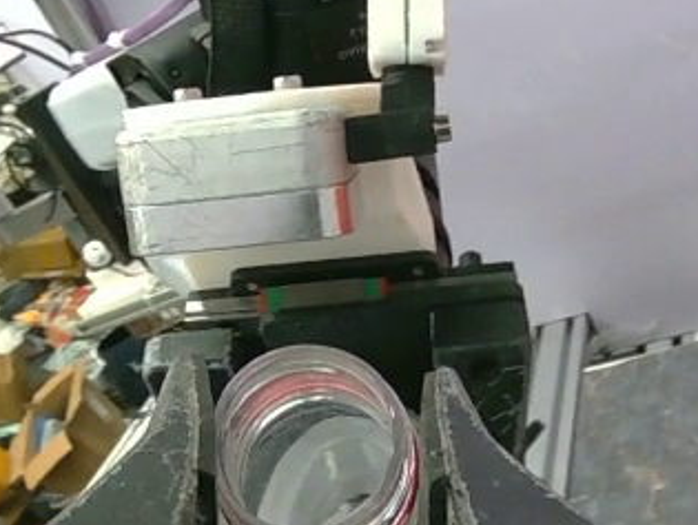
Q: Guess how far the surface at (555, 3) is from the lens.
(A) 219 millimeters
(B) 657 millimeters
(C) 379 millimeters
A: (B)
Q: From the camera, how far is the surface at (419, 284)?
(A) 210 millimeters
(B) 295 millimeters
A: (A)
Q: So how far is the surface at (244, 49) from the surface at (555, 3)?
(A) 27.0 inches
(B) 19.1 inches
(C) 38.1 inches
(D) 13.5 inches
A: (B)
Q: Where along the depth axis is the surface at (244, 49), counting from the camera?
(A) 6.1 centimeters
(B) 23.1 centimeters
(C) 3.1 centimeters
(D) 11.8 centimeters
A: (B)
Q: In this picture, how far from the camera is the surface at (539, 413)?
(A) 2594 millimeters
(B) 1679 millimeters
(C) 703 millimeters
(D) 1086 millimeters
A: (C)
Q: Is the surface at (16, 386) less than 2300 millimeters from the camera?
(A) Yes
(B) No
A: (B)
